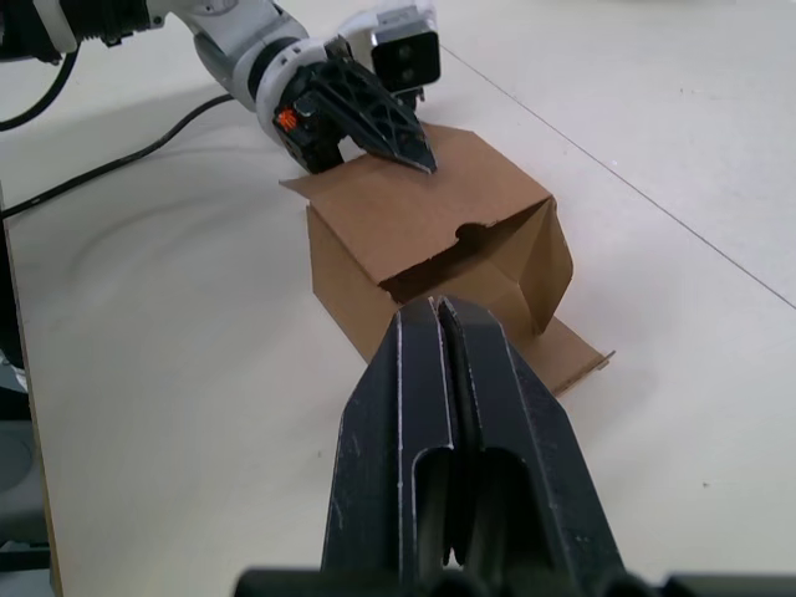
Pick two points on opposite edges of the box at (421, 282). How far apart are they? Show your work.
Physical size ≈ 12.9 cm
Opposite edges: (328, 312), (563, 237)
Apparent size = √((563 − 328)² + (312 − 237)²) = 247 px
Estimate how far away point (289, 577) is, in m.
0.049
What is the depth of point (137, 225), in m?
0.335
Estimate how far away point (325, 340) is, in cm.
27.1
